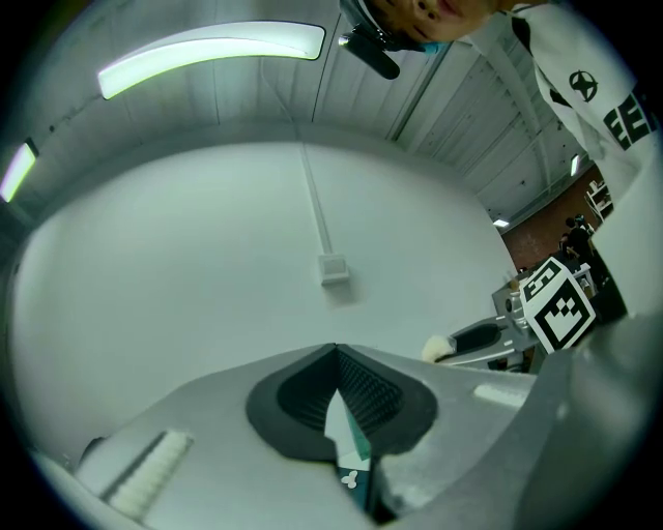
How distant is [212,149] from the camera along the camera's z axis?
0.596 meters

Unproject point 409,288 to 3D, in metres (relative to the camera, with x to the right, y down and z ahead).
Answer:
(0.292, 0.083, 0.563)

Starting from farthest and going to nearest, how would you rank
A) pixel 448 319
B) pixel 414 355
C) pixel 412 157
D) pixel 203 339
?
1. pixel 412 157
2. pixel 448 319
3. pixel 414 355
4. pixel 203 339

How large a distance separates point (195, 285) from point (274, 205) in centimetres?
38.2

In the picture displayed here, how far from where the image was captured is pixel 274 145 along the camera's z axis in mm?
708

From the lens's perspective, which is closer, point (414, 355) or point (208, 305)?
point (208, 305)

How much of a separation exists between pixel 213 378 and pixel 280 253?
45.7 centimetres

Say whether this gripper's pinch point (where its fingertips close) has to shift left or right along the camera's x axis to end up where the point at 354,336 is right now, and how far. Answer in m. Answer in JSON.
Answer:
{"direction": "right", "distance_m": 0.055}

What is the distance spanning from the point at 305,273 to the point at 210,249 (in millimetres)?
315

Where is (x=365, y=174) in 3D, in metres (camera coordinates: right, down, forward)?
(0.175, -0.516, 0.788)

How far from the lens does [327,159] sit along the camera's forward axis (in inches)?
29.81

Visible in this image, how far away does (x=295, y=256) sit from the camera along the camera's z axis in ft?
1.615

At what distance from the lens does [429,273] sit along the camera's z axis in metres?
0.624

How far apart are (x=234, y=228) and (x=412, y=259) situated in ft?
2.288

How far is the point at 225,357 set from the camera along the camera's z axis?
1.069 ft

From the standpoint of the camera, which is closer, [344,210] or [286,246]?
[286,246]

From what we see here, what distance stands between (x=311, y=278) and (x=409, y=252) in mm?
442

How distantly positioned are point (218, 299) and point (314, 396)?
0.437 m

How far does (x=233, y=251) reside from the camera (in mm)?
442

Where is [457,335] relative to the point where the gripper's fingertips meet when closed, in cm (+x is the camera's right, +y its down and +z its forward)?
(18.0, 5.2, 8.0)

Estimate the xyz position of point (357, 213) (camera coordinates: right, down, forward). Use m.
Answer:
(0.103, -0.226, 0.640)

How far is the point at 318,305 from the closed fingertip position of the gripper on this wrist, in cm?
34.9

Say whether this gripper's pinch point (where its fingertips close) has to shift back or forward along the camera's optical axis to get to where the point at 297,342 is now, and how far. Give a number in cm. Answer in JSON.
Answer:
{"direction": "forward", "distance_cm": 28.5}

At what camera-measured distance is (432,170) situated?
117.8cm

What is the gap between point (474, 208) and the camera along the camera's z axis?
1173 millimetres

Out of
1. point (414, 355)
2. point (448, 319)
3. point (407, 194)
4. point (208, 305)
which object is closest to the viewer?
point (208, 305)
